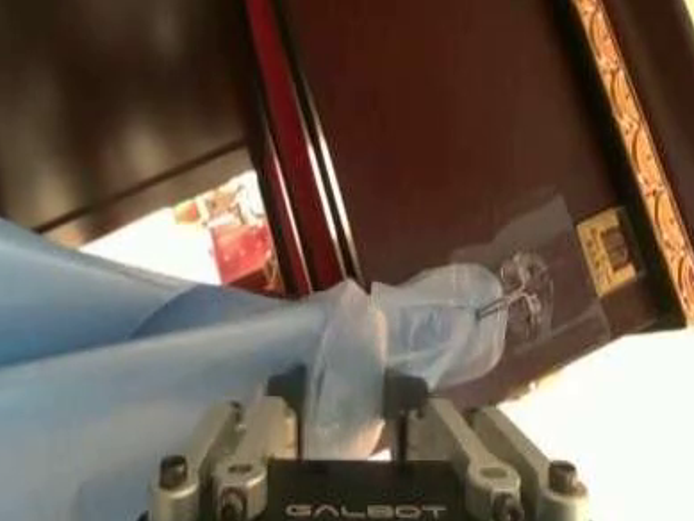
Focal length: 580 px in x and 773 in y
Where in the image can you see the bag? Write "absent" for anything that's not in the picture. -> [6, 413]
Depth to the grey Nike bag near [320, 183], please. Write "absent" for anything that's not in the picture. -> absent
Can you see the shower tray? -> no
